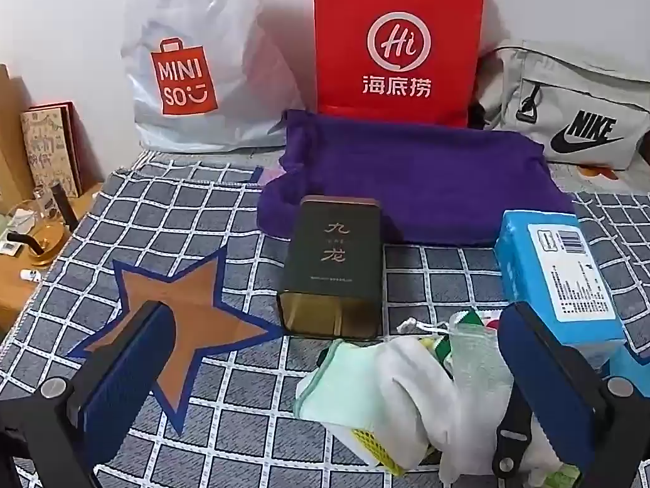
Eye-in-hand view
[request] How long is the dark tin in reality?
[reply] Approx. 12.8 centimeters
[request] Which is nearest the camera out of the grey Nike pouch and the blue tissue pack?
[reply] The blue tissue pack
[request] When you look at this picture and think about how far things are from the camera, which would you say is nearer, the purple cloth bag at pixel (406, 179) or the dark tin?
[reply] The dark tin
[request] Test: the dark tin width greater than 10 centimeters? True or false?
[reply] False
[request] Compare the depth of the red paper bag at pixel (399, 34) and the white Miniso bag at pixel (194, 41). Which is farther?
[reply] The red paper bag
